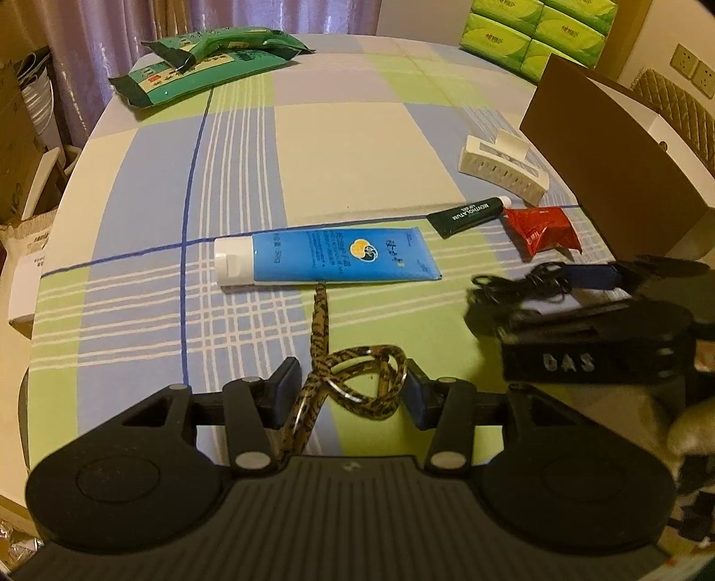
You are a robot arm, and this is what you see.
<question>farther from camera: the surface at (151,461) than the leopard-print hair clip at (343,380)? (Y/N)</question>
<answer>N</answer>
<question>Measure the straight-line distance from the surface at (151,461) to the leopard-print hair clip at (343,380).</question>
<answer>4.6 inches</answer>
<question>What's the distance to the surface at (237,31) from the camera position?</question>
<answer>13.2 inches</answer>
